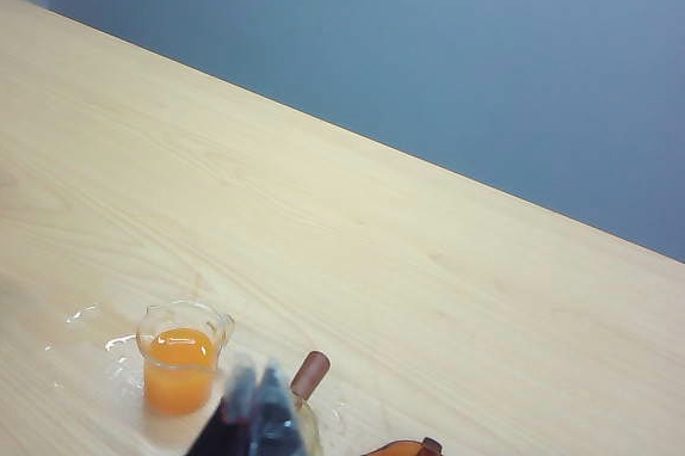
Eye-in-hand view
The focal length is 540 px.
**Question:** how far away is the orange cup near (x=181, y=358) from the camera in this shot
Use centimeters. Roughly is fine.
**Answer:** 38 centimeters

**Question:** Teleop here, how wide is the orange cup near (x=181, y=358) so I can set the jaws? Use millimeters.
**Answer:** 64 millimeters

